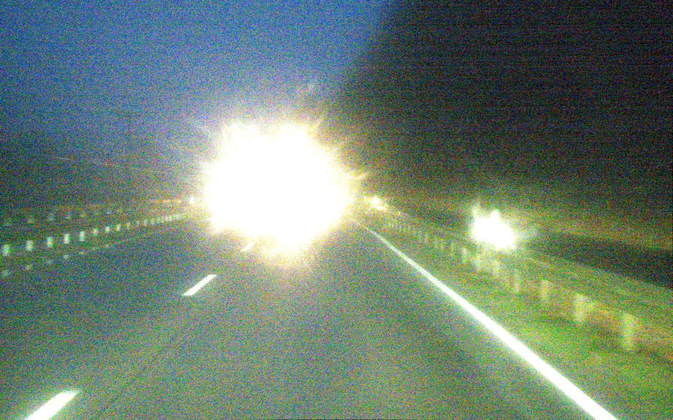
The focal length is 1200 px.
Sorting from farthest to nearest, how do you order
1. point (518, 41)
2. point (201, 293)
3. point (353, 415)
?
point (518, 41), point (201, 293), point (353, 415)

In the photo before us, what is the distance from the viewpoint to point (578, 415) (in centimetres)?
785

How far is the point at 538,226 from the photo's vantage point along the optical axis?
2261 centimetres

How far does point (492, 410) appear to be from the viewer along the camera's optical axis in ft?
26.0

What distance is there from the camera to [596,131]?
28.6 metres

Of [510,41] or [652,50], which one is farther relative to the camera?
[510,41]

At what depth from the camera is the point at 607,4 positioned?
26013 mm

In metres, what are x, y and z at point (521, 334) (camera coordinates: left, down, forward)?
(-1.91, 1.30, 12.27)

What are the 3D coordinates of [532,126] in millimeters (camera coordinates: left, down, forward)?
(-6009, -2380, 36365)

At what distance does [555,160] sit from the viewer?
2999 centimetres

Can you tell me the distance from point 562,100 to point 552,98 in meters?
4.08

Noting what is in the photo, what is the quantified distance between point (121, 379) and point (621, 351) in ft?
14.3

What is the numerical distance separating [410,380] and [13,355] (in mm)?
3539

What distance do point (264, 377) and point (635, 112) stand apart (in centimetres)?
1669

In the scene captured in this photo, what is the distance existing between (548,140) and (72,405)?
24691 millimetres

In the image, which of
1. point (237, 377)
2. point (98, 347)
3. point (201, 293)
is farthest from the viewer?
point (201, 293)

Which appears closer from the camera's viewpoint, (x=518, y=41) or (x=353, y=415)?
(x=353, y=415)

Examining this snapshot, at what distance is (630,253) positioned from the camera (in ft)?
51.4

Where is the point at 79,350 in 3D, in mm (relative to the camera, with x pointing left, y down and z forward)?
(2223, 1259, 10485)

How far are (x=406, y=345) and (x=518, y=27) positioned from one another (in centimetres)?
2630

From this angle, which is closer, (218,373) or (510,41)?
(218,373)

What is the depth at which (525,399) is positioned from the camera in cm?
833

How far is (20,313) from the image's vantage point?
13.7 meters
